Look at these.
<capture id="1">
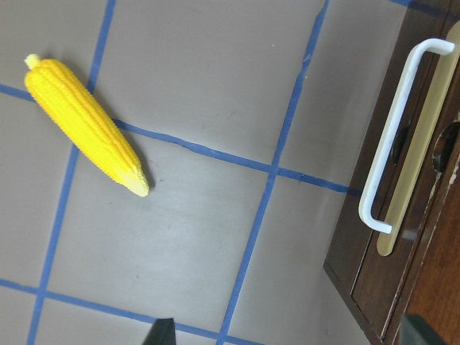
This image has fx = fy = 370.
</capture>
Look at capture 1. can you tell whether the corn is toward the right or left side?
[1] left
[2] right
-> [1]
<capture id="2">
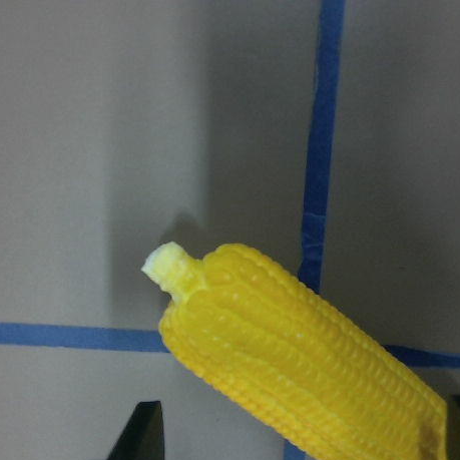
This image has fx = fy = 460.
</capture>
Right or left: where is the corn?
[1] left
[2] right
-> [2]
